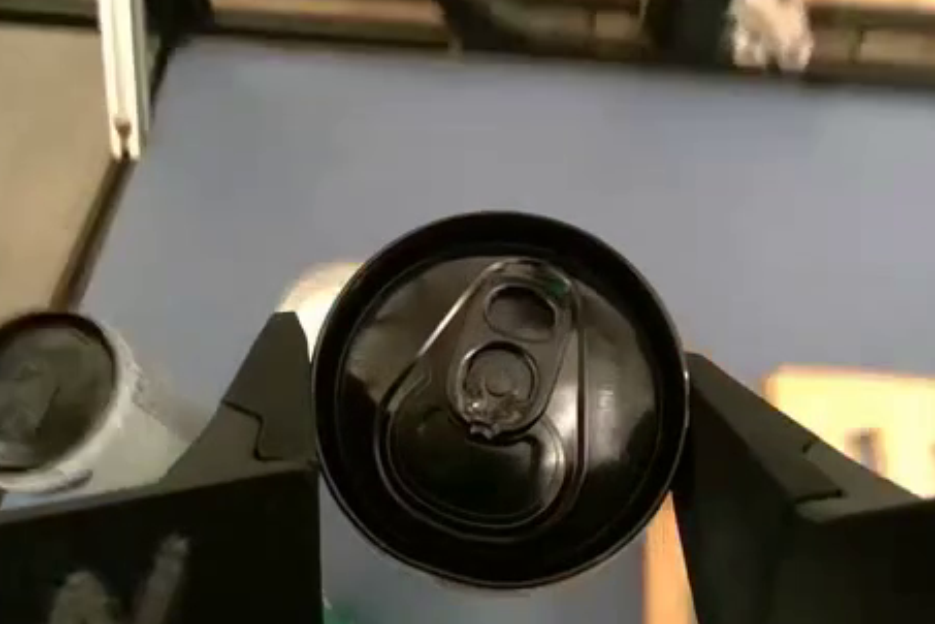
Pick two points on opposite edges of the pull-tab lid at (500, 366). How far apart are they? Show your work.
Actual span ~ 5.5 cm
Opposite edges: (500, 213), (500, 585)
Span in pixels = 585 - 213 = 372 px
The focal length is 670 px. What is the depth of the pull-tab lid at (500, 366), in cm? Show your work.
Distance = focal length * actual span / span in pixels = 670 * 5.5 / 372 = 9.9 cm
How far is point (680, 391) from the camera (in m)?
0.095
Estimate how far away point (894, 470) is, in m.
0.181
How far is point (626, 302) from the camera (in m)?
0.108
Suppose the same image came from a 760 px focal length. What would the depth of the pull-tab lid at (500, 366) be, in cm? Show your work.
Distance = focal length * actual span / span in pixels = 760 * 5.5 / 372 = 11.2 cm
